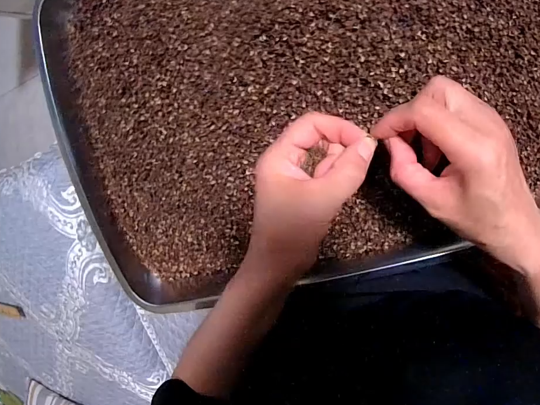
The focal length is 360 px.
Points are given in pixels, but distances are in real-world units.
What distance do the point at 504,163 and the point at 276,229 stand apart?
0.154 m

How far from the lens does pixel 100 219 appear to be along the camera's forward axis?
0.412 meters

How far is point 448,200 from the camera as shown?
209 mm

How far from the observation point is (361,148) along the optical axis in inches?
9.24

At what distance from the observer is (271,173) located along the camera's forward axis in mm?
252

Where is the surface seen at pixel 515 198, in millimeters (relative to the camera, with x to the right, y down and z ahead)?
(153, -1, 188)

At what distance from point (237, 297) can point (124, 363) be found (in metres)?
0.473

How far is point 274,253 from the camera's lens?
249mm

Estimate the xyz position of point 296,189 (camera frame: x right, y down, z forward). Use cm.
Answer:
(1.8, -0.8, 23.8)

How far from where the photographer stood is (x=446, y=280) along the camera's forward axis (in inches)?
12.44

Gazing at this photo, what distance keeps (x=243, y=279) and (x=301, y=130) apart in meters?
0.118

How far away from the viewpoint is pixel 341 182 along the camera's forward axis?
0.748ft

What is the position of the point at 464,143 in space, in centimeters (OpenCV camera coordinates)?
(11.0, -3.4, 18.3)

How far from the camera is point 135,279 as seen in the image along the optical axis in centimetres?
41.0

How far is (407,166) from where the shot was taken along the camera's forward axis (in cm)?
22.7
